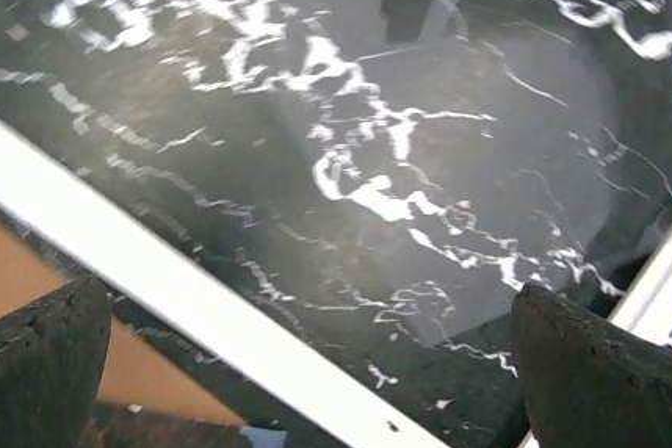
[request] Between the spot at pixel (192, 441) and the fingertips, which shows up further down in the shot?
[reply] The spot at pixel (192, 441).
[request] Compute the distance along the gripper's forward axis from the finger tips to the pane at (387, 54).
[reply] 17.4 cm.
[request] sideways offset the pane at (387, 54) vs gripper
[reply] Right by 3.5 cm.
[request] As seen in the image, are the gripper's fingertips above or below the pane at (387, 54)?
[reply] Below.
